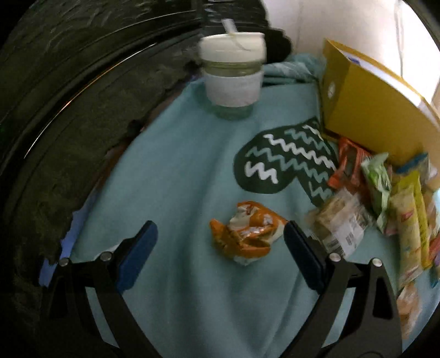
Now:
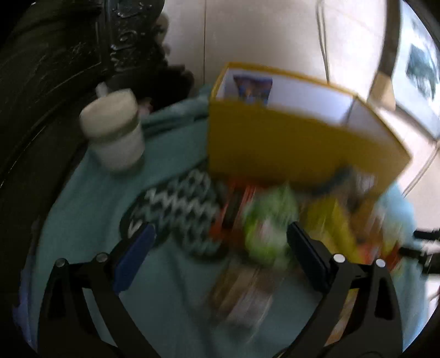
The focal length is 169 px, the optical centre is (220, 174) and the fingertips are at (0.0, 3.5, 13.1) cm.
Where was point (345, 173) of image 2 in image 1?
[422, 158]
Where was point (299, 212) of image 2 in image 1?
[390, 182]
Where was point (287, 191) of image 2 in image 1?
[383, 162]
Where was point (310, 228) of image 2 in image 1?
[402, 195]
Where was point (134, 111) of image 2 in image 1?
[263, 54]
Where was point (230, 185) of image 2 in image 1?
[341, 145]
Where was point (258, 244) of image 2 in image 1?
[378, 196]
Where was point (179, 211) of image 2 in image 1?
[300, 158]
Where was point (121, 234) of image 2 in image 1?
[237, 172]
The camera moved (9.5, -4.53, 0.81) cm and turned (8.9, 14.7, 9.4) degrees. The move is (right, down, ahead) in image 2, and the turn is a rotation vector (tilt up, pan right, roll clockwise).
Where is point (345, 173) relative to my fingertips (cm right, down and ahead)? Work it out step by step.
In image 1: (422, 158)
Lens distortion: too large to triangulate
Depth ~ 16.8 cm
Right of the camera ~ 15.6 cm
Down from the camera ~ -0.1 cm
From the fingertips = (right, down, depth) - fingertips = (15.6, -0.1, 16.8) - (0.0, 3.5, 13.1) = (15.6, -3.6, 3.7) cm
Would closing now pinch that exact spot? no
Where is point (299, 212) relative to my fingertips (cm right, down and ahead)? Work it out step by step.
In image 1: (390, 182)
Lens distortion: too large to triangulate
Depth ~ 18.9 cm
Right of the camera ~ 9.8 cm
Down from the camera ~ 4.7 cm
From the fingertips = (right, down, depth) - fingertips = (9.8, 4.7, 18.9) - (0.0, 3.5, 13.1) = (9.8, 1.2, 5.8) cm
Would closing now pinch that exact spot? no
